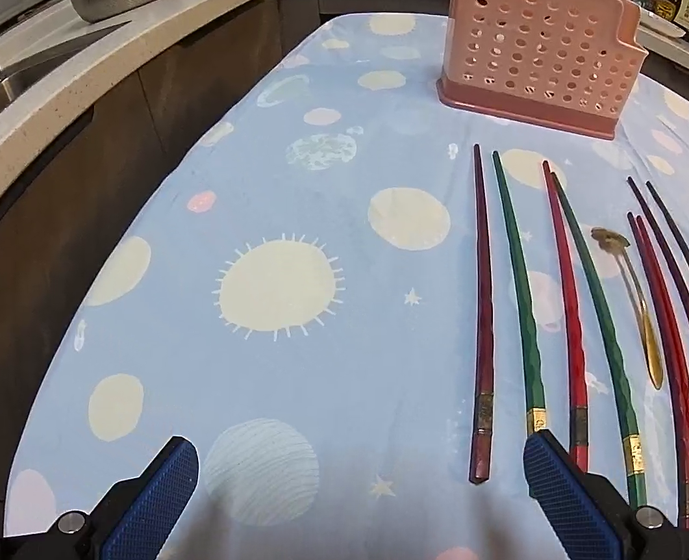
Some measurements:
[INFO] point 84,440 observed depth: 0.151 meters.
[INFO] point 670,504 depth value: 0.121 meters.
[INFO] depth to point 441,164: 0.269 meters.
